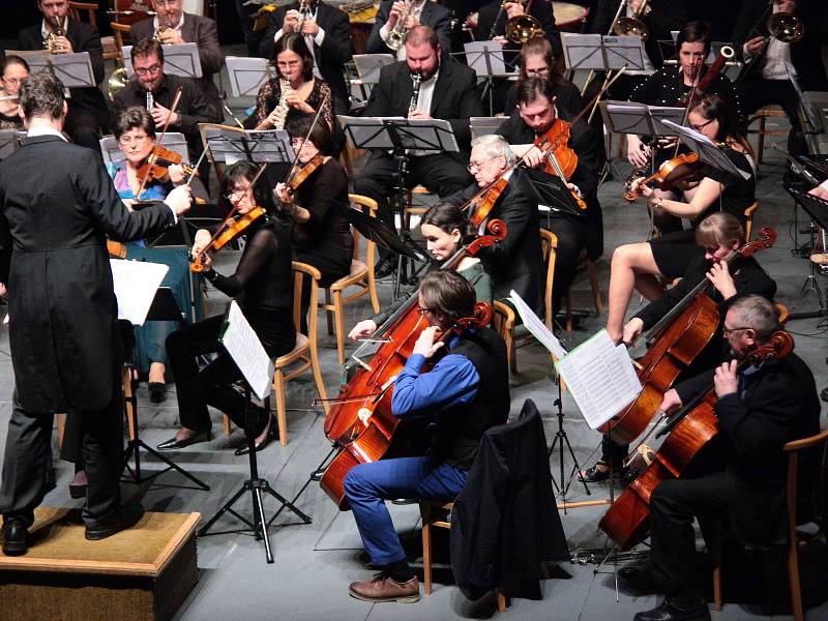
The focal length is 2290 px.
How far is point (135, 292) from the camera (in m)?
9.055
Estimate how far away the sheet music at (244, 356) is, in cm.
803.9
